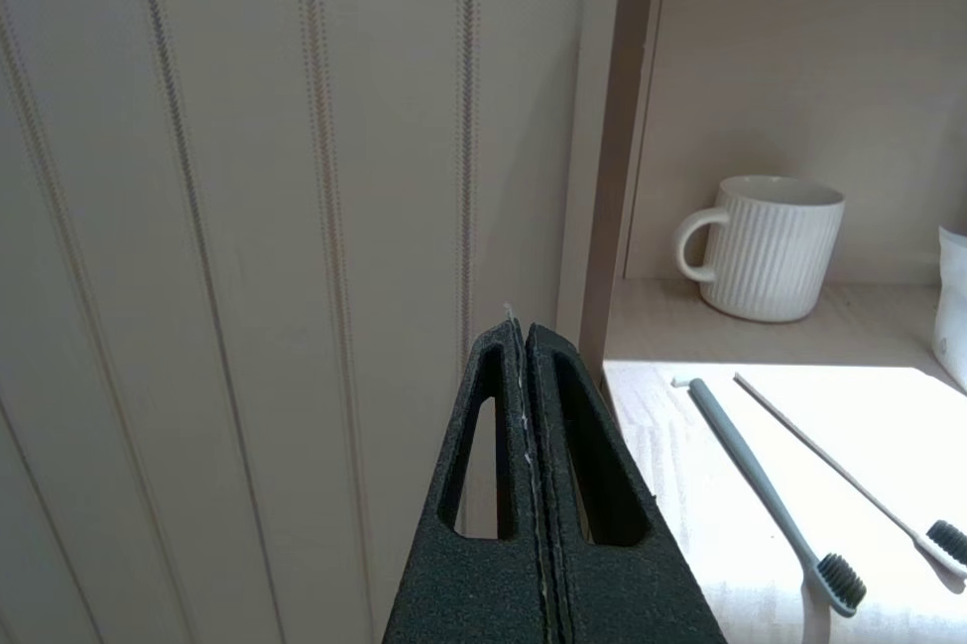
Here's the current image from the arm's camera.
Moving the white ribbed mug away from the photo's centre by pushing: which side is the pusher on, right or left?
Left.
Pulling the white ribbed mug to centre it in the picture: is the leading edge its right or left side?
Left.
